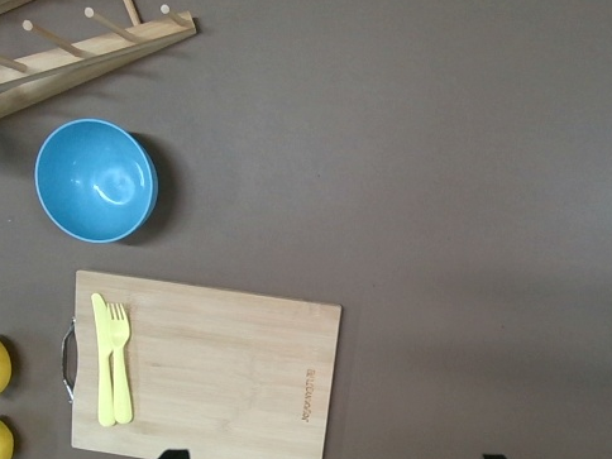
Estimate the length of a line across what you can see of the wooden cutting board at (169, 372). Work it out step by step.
Actual size ≈ 32.6 cm
Edges: (77, 359), (329, 395)
Size in the image = sqrt((329 - 77)^2 + (395 - 359)^2) = 255 px
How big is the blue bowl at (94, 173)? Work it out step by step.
Actual size ≈ 13.2 cm
Edges: (53, 221), (135, 140)
Size in the image = sqrt((135 - 53)^2 + (221 - 140)^2) = 115 px
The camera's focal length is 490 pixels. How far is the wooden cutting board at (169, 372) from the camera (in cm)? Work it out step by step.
Distance = focal length * actual size / size in the image = 490 * 32.6 / 255 = 62.6 cm
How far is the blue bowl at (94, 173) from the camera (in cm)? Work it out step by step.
Distance = focal length * actual size / size in the image = 490 * 13.2 / 115 = 56.2 cm
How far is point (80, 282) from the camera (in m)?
0.605
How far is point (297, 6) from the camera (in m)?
0.555
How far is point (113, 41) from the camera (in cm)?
53.4
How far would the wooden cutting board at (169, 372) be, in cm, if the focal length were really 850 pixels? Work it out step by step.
Distance = focal length * actual size / size in the image = 850 * 32.6 / 255 = 108.7 cm
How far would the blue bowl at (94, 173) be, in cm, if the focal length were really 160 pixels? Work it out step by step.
Distance = focal length * actual size / size in the image = 160 * 13.2 / 115 = 18.4 cm
